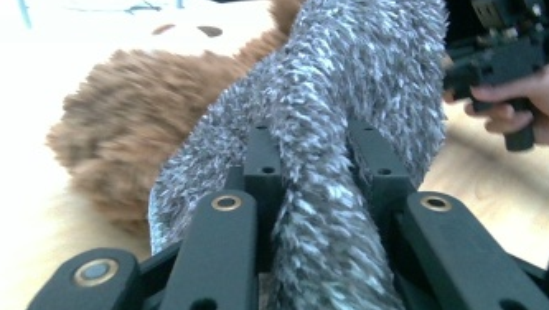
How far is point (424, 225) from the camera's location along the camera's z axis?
6.6cm

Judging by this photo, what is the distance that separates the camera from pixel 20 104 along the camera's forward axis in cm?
33.6

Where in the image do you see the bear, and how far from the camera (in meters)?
(129, 122), 0.238 meters

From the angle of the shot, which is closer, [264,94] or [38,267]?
[264,94]

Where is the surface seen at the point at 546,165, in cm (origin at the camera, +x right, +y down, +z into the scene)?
(29.4, 1.2, 37.2)

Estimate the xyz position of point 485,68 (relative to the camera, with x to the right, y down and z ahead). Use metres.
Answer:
(0.175, -0.072, 0.289)

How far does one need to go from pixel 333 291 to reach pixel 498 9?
32.6 cm

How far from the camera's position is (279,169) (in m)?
0.083

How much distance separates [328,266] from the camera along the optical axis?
68 mm

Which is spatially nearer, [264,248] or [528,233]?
[264,248]

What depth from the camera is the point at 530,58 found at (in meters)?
0.283

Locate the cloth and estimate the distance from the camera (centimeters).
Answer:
(351,106), 10.3 centimeters

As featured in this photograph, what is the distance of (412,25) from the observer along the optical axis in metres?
0.118

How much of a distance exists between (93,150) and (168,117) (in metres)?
0.054

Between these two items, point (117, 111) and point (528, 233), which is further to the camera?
point (528, 233)

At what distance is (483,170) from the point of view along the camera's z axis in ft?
1.155

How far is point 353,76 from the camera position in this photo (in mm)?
104

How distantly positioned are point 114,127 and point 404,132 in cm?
19.6
